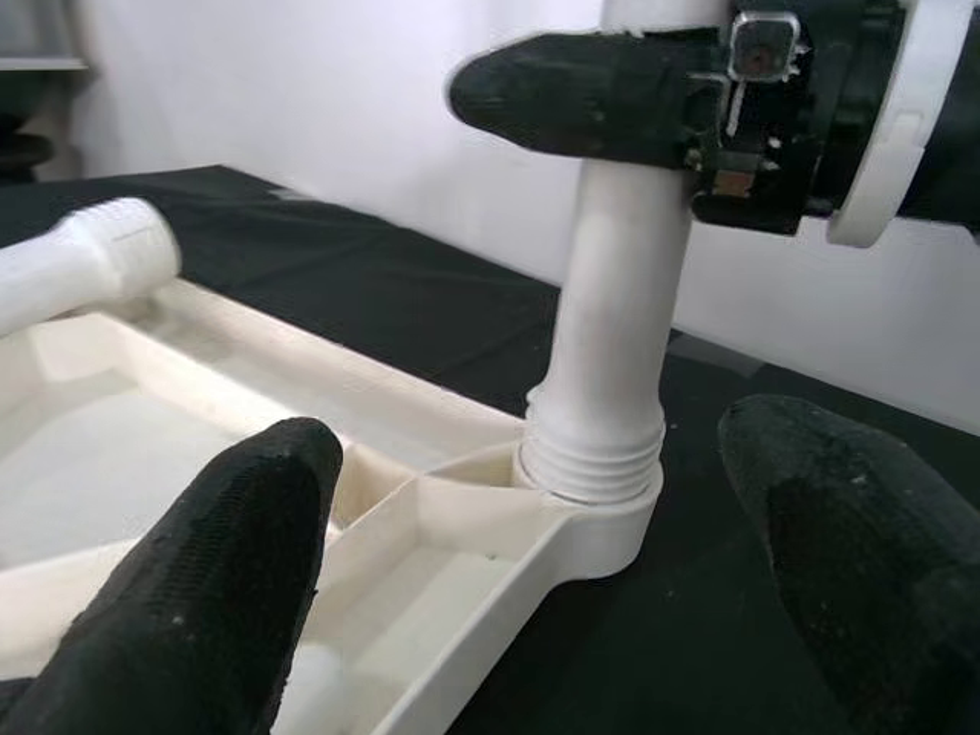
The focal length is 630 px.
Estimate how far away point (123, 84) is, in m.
0.86
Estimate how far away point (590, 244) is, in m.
0.20
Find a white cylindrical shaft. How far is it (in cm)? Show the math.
Position in the image: (111, 251)
Opposite edges: (67, 218), (91, 301)
Apparent size = √((91 - 67)² + (301 - 218)²) = 86 px
True size ≈ 4.8 cm
Distance from the camera = focal length × true size / apparent size = 630 × 4.8 / 86 = 35.2 cm
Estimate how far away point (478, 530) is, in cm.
24.7
